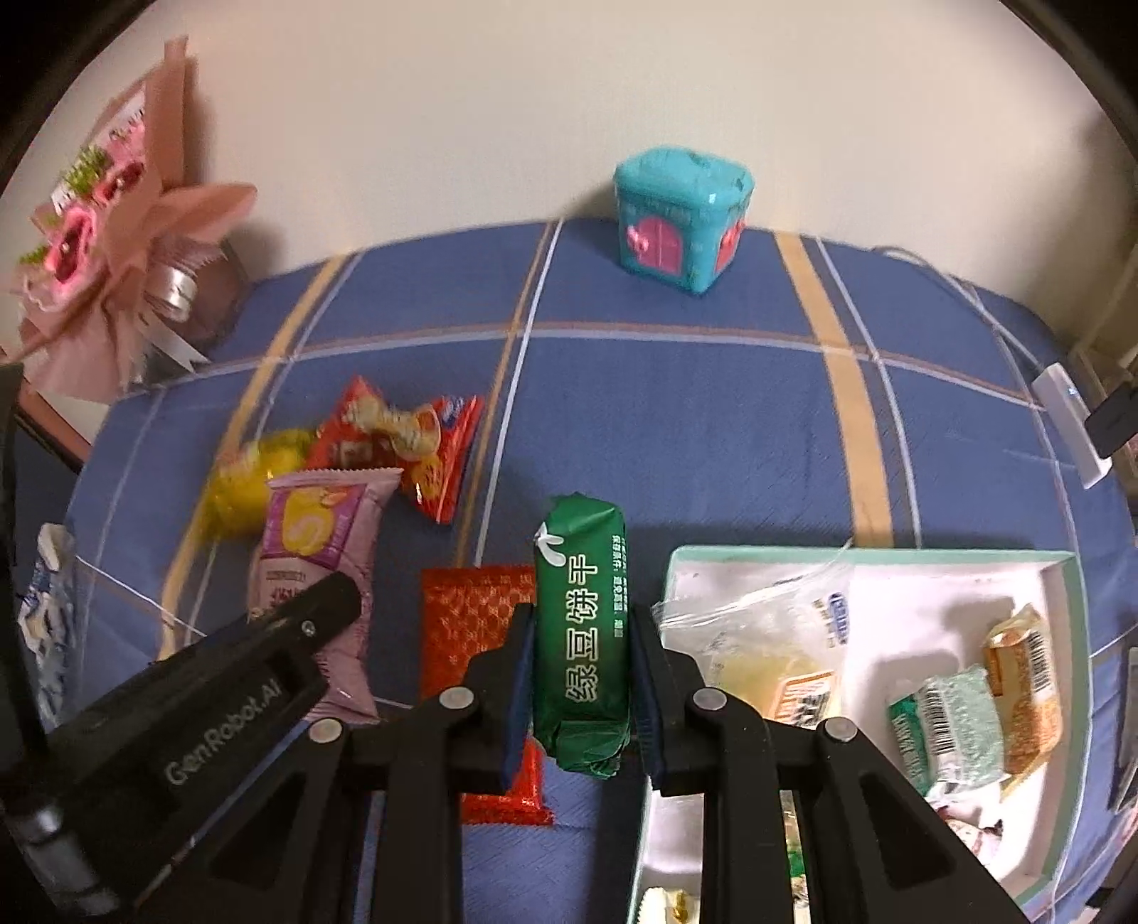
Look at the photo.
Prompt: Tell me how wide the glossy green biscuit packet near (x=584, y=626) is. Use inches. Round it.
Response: 1

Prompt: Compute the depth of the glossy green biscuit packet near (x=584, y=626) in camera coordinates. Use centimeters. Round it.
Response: 11

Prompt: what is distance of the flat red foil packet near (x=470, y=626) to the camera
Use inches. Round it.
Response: 7

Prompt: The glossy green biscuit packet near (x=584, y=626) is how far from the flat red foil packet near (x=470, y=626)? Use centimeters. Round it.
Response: 10

